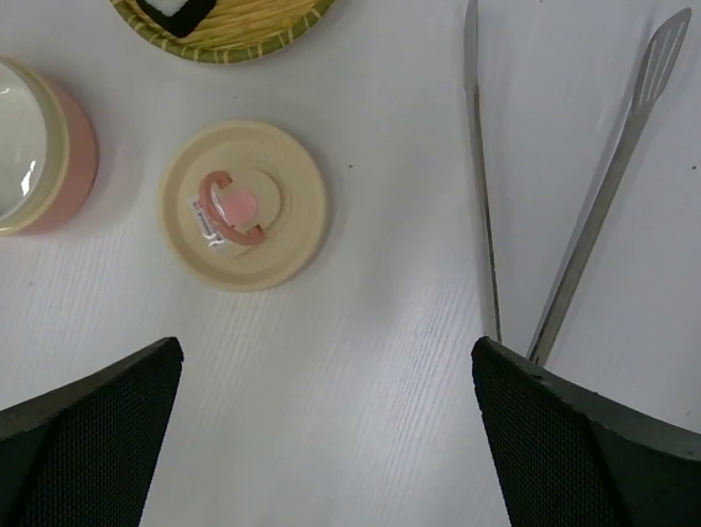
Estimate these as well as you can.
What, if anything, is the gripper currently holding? Nothing; it is empty.
Give me the depth of the pink bowl near (x=1, y=140). (Unit: metres) Round it. Tell me briefly. It's about 0.34 m away.
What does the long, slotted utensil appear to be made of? It appears to be made of metal.
Give the 3D distance separating the spot at pixel (x=52, y=413) and the pink bowl near (x=1, y=140). (Unit: metres) Round it. Tell me briefly. Around 0.34 m, point to point.
Taking 0.04 m as the threshold, is the spot at pixel (x=595, y=422) beyond it from the camera? Yep
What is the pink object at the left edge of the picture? A pink cup or bowl-like container.
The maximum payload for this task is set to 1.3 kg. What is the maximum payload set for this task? The maximum payload is set to 1.3 kg.
distance camera the spot at pixel (x=52, y=413)
(Unit: metres) Round it. Tell me briefly. Close to 0.08 m.
